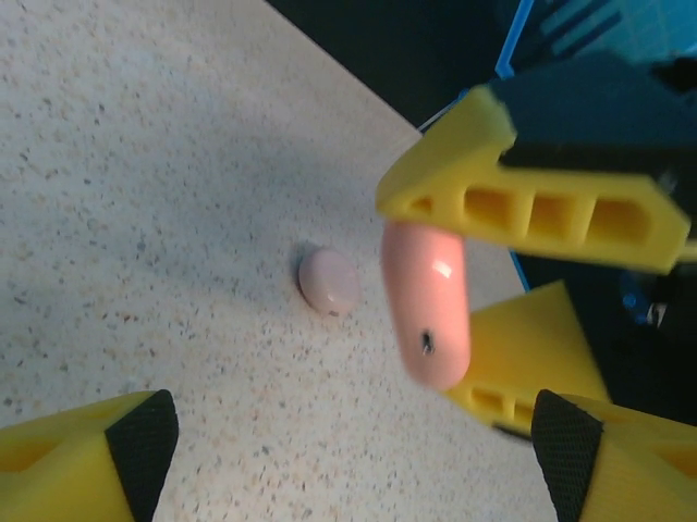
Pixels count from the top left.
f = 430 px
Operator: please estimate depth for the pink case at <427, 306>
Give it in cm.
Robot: Around 10.6 cm
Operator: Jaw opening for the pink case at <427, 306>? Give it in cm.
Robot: Around 2.0 cm
